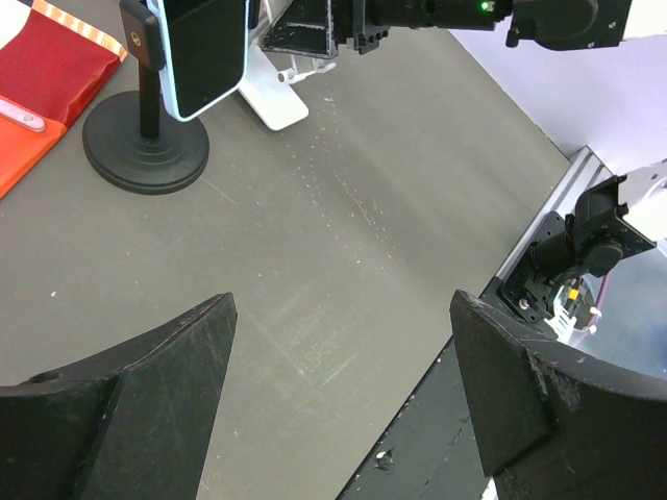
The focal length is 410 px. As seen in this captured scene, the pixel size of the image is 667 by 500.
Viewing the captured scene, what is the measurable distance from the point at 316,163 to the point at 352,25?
0.536ft

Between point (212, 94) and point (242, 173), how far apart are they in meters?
0.131

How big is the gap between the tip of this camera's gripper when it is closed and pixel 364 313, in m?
0.283

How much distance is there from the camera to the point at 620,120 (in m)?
0.677

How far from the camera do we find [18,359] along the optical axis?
0.974 ft

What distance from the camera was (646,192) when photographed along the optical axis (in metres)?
0.402

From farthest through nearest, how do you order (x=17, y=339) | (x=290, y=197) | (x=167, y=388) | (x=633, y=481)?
1. (x=290, y=197)
2. (x=17, y=339)
3. (x=167, y=388)
4. (x=633, y=481)

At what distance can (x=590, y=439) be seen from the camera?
0.064 metres

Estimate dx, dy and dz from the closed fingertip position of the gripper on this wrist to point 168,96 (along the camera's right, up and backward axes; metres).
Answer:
(-0.116, 0.123, -0.123)

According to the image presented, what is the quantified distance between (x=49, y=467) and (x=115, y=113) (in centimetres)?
39.8

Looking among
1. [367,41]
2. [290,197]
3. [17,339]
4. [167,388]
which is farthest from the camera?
[290,197]

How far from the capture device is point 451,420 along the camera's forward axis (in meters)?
0.417

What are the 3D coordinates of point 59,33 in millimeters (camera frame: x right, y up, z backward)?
(-267, 208, -386)

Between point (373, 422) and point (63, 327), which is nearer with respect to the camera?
point (63, 327)

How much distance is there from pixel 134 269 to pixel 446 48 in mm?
597

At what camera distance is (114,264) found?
0.348m

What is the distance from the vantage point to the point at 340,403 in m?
0.382

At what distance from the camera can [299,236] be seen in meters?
0.430

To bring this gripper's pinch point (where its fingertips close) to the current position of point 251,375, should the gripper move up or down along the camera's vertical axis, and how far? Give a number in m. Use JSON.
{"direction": "down", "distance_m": 0.091}

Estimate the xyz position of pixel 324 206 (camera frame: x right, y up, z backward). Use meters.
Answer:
(-0.016, 0.049, -0.457)

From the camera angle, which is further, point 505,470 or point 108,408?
point 505,470

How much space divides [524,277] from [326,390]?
308mm

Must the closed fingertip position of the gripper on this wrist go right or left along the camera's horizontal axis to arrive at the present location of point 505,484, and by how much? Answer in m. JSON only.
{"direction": "right", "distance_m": 0.040}

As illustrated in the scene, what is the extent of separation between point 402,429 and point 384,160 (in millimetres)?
315

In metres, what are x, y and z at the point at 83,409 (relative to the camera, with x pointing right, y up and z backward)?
(-0.040, -0.025, -0.064)

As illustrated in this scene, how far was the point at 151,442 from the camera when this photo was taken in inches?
3.38
